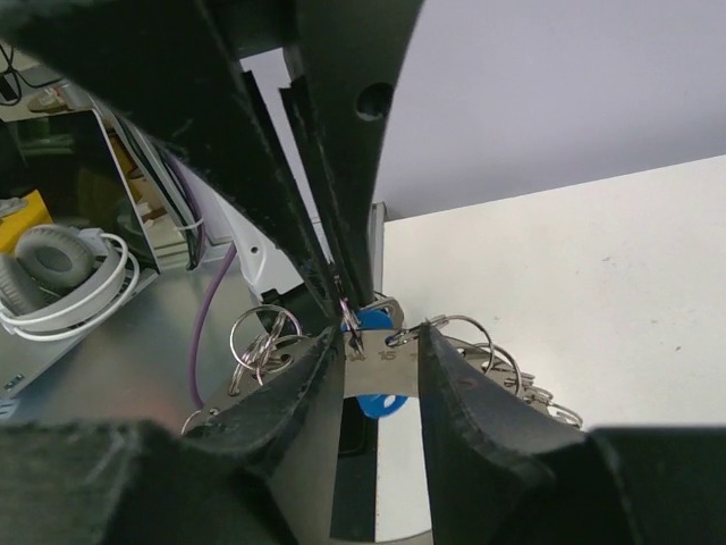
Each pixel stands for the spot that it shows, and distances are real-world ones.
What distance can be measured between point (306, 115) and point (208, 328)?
0.572 meters

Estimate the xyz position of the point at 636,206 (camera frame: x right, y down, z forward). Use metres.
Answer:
(0.334, -0.081, 0.580)

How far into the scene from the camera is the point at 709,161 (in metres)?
0.609

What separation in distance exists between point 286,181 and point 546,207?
23.18 inches

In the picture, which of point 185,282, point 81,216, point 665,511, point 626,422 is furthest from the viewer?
point 81,216

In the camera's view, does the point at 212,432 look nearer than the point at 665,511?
No

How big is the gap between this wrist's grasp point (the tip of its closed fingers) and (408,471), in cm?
29.1

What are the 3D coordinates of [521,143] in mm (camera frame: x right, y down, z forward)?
(231, -187, 702)

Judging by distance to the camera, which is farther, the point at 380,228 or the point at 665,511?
the point at 380,228

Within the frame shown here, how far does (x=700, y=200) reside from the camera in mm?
555

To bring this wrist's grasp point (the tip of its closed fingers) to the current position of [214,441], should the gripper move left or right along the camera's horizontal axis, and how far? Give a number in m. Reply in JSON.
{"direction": "left", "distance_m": 0.026}

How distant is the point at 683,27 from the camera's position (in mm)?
582

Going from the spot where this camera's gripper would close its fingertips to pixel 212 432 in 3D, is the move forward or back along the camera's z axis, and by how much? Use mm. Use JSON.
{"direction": "back", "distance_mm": 76}

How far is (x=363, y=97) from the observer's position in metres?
0.091

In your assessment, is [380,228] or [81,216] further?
[81,216]

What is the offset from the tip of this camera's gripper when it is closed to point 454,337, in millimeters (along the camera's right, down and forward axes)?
(85, 45, 331)

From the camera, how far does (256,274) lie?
0.405 metres

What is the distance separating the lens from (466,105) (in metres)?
0.670

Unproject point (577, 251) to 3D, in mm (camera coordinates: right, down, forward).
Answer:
(244, -24, 544)

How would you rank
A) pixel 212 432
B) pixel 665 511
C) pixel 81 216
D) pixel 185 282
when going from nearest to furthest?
pixel 665 511 < pixel 212 432 < pixel 185 282 < pixel 81 216

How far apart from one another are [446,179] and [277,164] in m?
0.681

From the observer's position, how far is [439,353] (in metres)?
0.114

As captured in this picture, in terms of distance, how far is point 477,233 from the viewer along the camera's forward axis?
2.042 feet

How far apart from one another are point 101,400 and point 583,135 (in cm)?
71.7

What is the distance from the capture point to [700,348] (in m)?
0.407

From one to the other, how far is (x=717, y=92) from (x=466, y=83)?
338 millimetres

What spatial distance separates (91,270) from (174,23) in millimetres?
794
